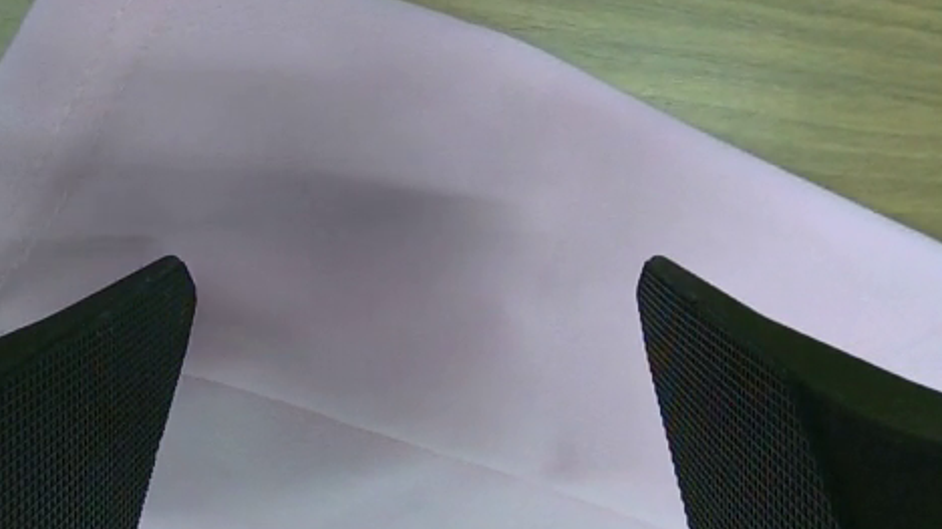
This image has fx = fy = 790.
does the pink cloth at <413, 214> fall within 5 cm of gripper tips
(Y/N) Y
